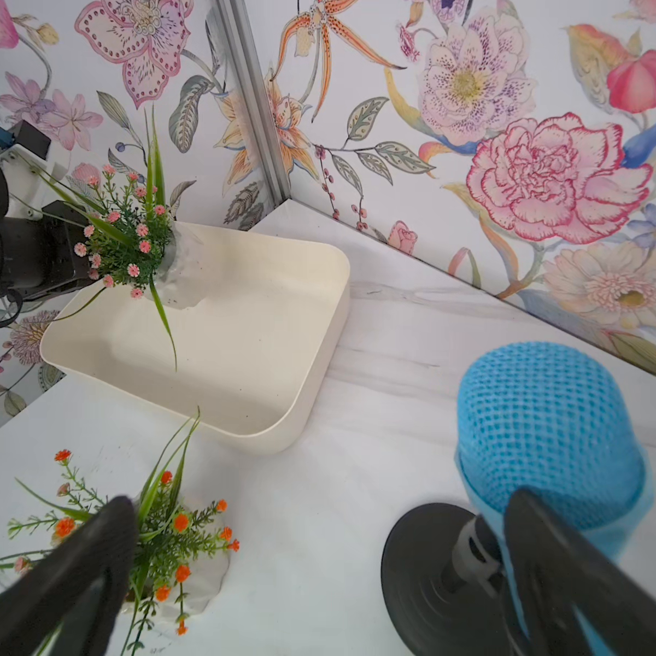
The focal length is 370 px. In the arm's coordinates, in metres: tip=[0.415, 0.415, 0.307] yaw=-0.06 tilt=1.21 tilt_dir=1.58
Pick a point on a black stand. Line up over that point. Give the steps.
Black stand: at (448, 622)
Going straight down, the gripper lands at: (373, 627)
Error right in the picture: about 0.060 m
Error up in the picture: about 0.002 m
Picture right, in the arm's axes = (cos(yaw), sin(yaw)) = (cos(-0.06), sin(-0.06)) = (0.998, -0.060)
Picture up, in the arm's axes = (-sin(yaw), cos(yaw)) = (0.060, 0.998)
Move = error right * picture right + error up * picture up = 0.060 * (0.998, -0.060) + 0.002 * (0.060, 0.998) = (0.060, -0.002) m
New position = tip + move = (0.415, 0.415) + (0.060, -0.002) = (0.475, 0.413) m
Distance to move = sqrt(0.060^2 + (-0.002)^2) = 0.060 m
Lined up before the move (within 0.02 m)? 0.060 >= 0.02, so no
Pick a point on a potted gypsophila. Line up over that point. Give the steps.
Potted gypsophila: at (179, 534)
Going straight down, the gripper lands at: (373, 627)
Error right in the picture: about -0.117 m
Error up in the picture: about 0.036 m
Picture right, in the arm's axes = (cos(yaw), sin(yaw)) = (cos(-0.06), sin(-0.06)) = (0.998, -0.060)
Picture up, in the arm's axes = (-sin(yaw), cos(yaw)) = (0.060, 0.998)
Move = error right * picture right + error up * picture up = -0.117 * (0.998, -0.060) + 0.036 * (0.060, 0.998) = (-0.115, 0.043) m
New position = tip + move = (0.415, 0.415) + (-0.115, 0.043) = (0.300, 0.458) m
Distance to move = sqrt((-0.115)^2 + 0.043^2) = 0.123 m
Lined up before the move (within 0.02 m)? 0.123 >= 0.02, so no
